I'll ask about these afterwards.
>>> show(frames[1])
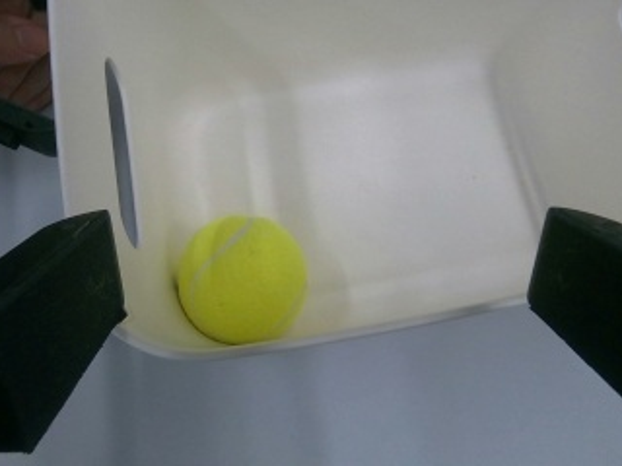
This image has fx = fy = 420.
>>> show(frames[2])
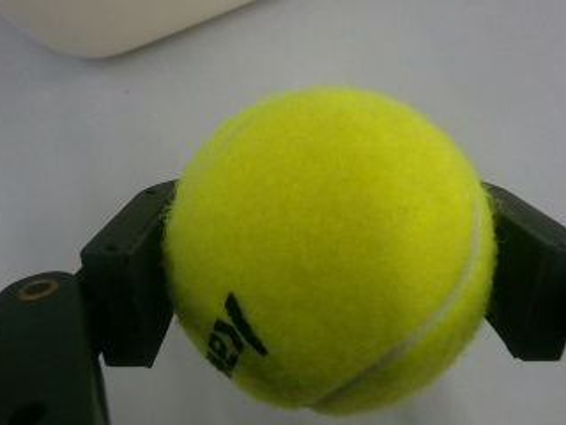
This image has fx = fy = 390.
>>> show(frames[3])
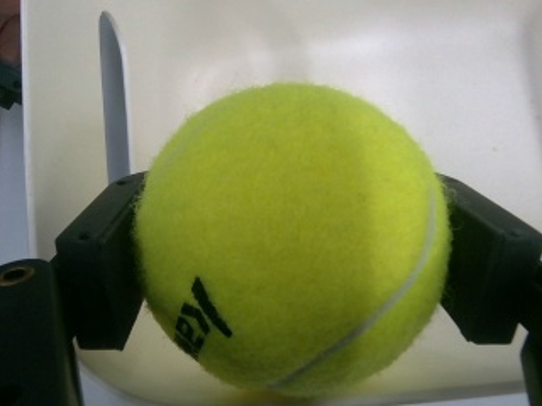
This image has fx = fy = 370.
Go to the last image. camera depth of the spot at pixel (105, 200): 0.08 m
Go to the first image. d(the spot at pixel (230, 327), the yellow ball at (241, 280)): 0.02 m
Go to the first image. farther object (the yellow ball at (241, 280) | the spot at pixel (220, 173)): the spot at pixel (220, 173)
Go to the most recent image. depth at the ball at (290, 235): 0.07 m
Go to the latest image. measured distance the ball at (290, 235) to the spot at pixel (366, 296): 0.02 m
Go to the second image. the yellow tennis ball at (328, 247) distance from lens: 0.06 m
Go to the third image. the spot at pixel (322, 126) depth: 0.07 m
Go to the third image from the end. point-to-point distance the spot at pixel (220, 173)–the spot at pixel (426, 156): 0.14 m
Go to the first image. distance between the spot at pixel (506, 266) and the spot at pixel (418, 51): 0.16 m
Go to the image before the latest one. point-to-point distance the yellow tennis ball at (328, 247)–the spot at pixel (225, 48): 0.12 m
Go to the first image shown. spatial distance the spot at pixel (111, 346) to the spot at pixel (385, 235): 0.18 m
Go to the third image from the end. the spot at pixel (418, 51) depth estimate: 0.29 m
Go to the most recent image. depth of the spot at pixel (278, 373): 0.07 m
